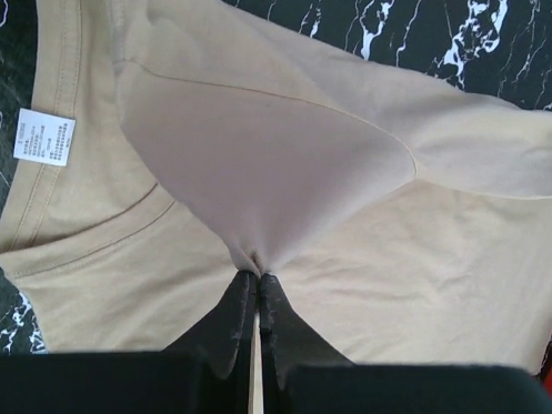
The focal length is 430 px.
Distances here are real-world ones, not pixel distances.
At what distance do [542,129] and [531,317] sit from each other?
0.849 feet

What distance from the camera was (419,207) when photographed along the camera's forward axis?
0.437 m

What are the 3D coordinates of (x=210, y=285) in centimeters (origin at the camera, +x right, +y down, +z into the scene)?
(-5.4, 6.4, 35.0)

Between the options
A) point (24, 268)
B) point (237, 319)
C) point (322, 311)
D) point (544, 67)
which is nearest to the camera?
point (237, 319)

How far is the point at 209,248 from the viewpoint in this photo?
34.2cm

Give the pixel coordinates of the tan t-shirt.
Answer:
[297, 154]

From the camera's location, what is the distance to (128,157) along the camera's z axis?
0.298 m

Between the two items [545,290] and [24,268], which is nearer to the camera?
[24,268]

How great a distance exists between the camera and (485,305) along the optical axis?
524 millimetres

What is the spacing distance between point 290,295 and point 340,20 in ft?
0.771

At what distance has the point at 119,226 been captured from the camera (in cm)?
30.6

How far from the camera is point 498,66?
1.453 feet

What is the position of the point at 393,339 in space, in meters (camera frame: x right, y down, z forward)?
(0.127, 0.143, 0.464)

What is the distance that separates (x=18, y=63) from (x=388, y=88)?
0.906 ft

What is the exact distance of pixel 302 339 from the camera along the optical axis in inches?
3.38

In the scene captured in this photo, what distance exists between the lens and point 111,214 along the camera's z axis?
0.302 meters

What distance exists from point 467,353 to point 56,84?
20.61 inches

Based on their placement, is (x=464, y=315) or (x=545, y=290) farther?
(x=545, y=290)
